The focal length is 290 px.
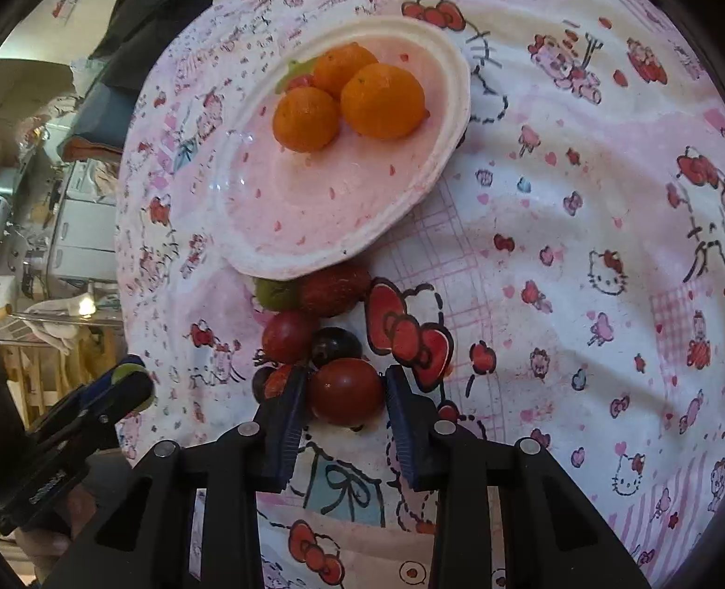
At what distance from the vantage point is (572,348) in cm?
8.3

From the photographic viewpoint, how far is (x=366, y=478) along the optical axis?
0.383 ft

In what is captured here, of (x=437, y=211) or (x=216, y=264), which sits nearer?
(x=437, y=211)

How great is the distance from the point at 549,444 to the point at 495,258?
78 millimetres

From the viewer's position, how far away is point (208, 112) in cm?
23.0

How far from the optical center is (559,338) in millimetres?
88

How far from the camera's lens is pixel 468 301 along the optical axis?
0.114 meters

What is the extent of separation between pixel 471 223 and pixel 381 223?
0.127ft

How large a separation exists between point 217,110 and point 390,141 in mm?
208

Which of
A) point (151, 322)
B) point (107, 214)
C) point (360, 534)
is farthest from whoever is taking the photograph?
point (107, 214)

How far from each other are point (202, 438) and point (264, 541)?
11.7 cm

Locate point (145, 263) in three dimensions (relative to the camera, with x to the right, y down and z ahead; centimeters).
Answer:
(-26.8, -4.1, 28.1)

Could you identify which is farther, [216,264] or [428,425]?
[216,264]

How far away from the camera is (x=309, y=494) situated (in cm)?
12.8

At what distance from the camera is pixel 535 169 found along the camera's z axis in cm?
9.6

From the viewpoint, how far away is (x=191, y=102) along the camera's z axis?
0.275 meters

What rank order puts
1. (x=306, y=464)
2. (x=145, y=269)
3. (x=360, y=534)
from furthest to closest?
(x=145, y=269) > (x=306, y=464) > (x=360, y=534)

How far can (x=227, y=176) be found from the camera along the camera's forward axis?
198mm

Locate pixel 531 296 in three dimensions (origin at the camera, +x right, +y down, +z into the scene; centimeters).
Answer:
(6.5, 0.1, 9.8)

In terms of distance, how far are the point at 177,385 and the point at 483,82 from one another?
1.096 feet

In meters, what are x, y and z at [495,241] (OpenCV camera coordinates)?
(0.055, -0.022, 0.110)

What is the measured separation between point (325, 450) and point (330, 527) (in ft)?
0.158

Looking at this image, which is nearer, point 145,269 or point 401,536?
point 401,536
